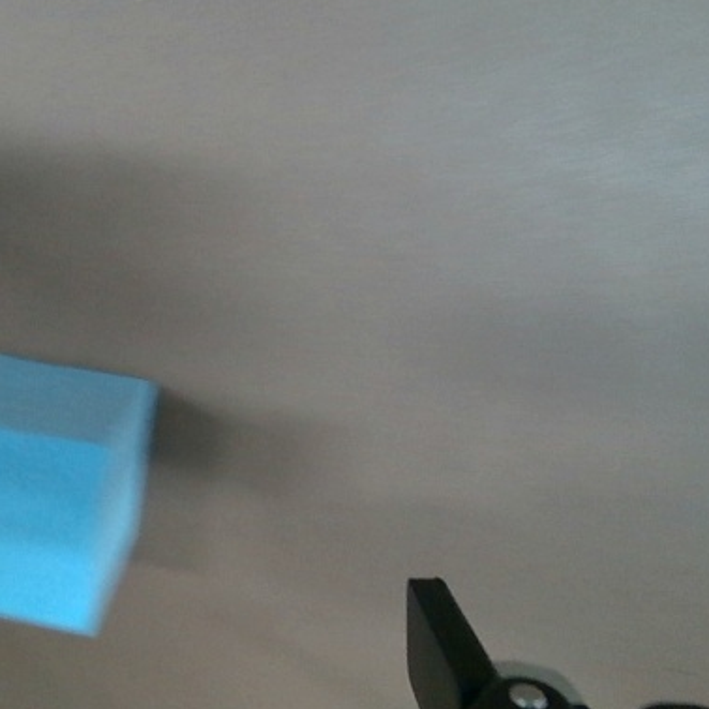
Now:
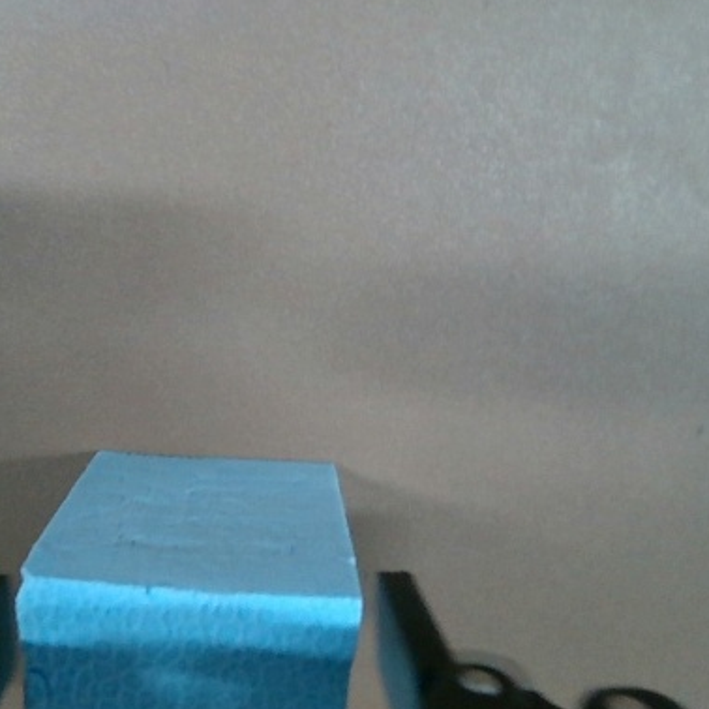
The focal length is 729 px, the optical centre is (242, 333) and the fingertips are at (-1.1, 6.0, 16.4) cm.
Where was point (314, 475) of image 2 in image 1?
[128, 384]
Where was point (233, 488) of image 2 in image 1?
[70, 384]
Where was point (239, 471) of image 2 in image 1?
[82, 376]
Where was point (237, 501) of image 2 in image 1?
[67, 391]
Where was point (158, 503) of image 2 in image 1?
[12, 384]
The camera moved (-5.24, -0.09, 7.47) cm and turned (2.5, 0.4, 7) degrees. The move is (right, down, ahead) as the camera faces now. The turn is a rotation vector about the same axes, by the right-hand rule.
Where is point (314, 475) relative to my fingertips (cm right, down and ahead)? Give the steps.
In image 1: (128, 384)
Lens distortion: small
With the camera's turn undone = (128, 384) rotated by (-2.5, -0.4, -7) degrees = (131, 430)
Shift in x = 131 - 314 = -183 px
Pixels from centre = 131 - 242 = -111 px
Depth = (focal length * move right - pixels from centre * move ahead) / shift = (729 * (-5.24) - (-111) * 7.47) / (-183) = (-3819.96 - (-829.17)) / (-183) = -2990.79 / (-183) = 16.3 cm
Right of the camera = (x - centre x) * depth / focal length = (314 - 242) * 16.3 / 729 = 1.6 cm
Down from the camera = (y - centre y) * depth / focal length = (475 - 333) * 16.3 / 729 = 3.2 cm
From the fingertips = (right, down, depth) - fingertips = (1.6, 3.2, 16.3) - (-1.1, 6.0, 16.4) = (2.7, -2.8, -0.1) cm
Is that point where the fingertips would close? no
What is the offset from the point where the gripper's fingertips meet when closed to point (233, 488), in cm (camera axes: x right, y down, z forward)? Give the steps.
In image 1: (70, 384)
Lens distortion: small
With the camera's turn undone = (70, 384) rotated by (-2.5, -0.4, -7) degrees = (73, 437)
Shift in x = 73 - 233 = -160 px
Pixels from centre = 73 - 242 = -169 px
Depth = (focal length * move right - pixels from centre * move ahead) / shift = (729 * (-5.24) - (-169) * 7.47) / (-160) = (-3819.96 - (-1262.43)) / (-160) = -2557.53 / (-160) = 16.0 cm
Right of the camera = (x - centre x) * depth / focal length = (233 - 242) * 16.0 / 729 = -0.2 cm
Down from the camera = (y - centre y) * depth / focal length = (488 - 333) * 16.0 / 729 = 3.4 cm
From the fingertips = (right, down, depth) - fingertips = (-0.2, 3.4, 16.0) - (-1.1, 6.0, 16.4) = (0.9, -2.6, -0.4) cm
Is that point where the fingertips would close? no
